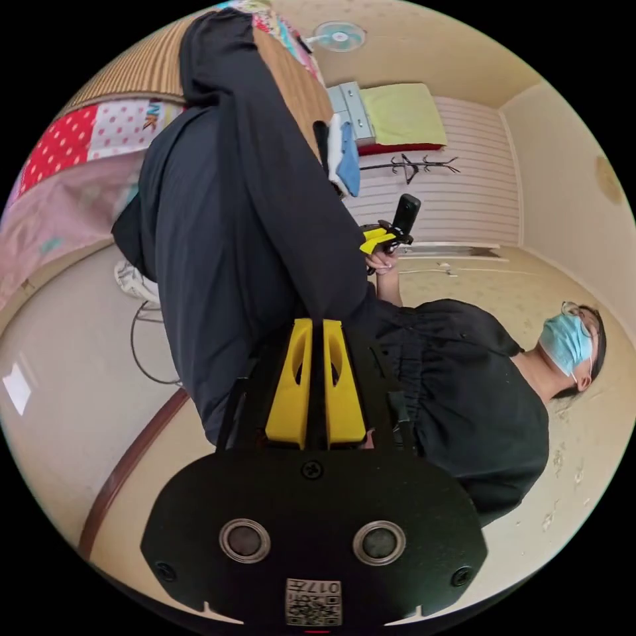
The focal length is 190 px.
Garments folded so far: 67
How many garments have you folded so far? 67 garments
From this vantage point, how far off is the spot at x=167, y=352, in inches? 29
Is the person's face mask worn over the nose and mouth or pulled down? Over the nose and mouth
Work out how far the spot at x=481, y=380 is from the camera's viewpoint. Measure in inches. 8
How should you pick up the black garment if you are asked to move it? Pinch a fold of the fabric firmly and lift it slowly so it doesn't snag or drag.
Work out how much farther the spot at x=180, y=385 lies from the camera than the spot at x=181, y=371 does. Measure in inches. 23
What's the distance to the coat rack at x=411, y=166 from the camera position, in inches? 70
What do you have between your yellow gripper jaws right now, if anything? I don't appear to be holding anything in my yellow jaws.
